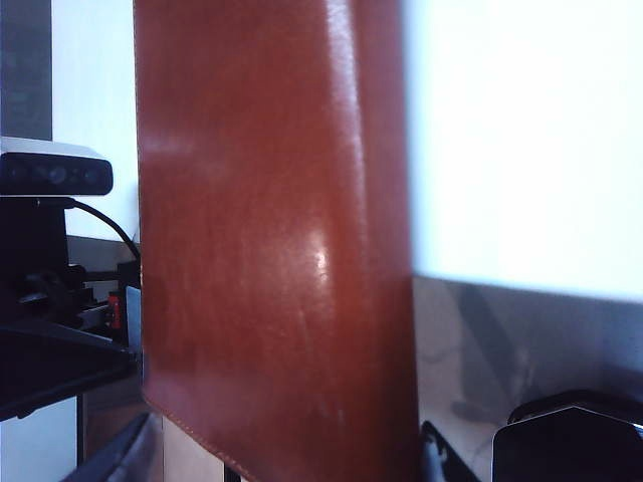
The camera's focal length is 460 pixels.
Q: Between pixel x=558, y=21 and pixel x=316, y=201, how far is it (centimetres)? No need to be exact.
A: 5 cm
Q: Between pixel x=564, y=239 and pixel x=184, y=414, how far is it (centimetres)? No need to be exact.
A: 14 cm
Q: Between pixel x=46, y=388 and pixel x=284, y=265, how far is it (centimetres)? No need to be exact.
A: 16 cm
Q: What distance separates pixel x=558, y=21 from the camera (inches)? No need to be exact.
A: 3 in
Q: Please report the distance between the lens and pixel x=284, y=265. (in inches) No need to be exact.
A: 4 in
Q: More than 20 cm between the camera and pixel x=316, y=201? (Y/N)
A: N
